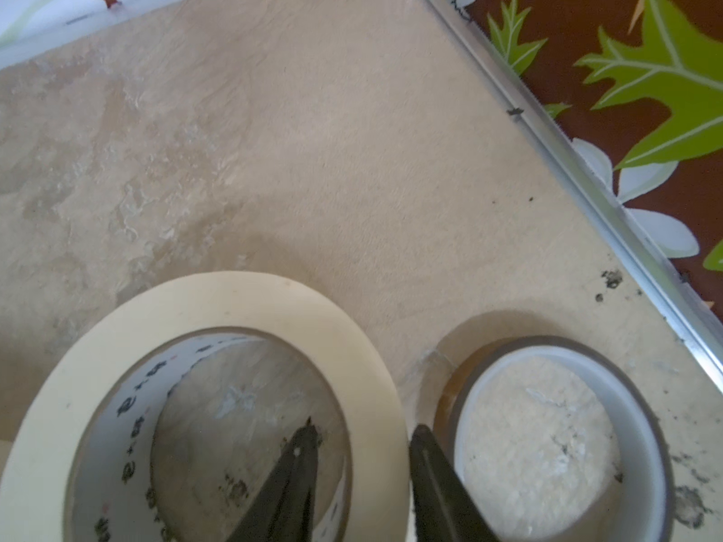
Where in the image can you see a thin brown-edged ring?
[552,350]

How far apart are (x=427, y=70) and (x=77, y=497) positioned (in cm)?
22.6

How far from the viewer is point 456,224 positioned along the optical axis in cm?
15.4

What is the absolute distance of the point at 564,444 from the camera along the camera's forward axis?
0.435 feet

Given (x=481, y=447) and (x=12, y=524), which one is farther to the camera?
(x=481, y=447)

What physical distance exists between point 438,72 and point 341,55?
5.7 centimetres

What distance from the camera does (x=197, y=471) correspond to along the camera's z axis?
0.120 metres

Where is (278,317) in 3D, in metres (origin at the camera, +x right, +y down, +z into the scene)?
(-0.028, 0.014, 0.101)

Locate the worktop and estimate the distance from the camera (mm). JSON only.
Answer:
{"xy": [302, 164], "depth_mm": 155}

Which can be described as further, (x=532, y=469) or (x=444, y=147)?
(x=444, y=147)

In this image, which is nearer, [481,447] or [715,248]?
[481,447]

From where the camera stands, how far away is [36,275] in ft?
0.434

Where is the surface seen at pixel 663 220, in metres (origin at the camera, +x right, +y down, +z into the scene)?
(0.203, -0.032, 0.206)

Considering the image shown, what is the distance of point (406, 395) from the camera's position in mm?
132

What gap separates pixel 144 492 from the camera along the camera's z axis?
0.112 metres

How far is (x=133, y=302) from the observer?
0.098 m

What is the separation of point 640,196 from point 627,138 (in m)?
0.039

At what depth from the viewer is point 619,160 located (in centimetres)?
21.2
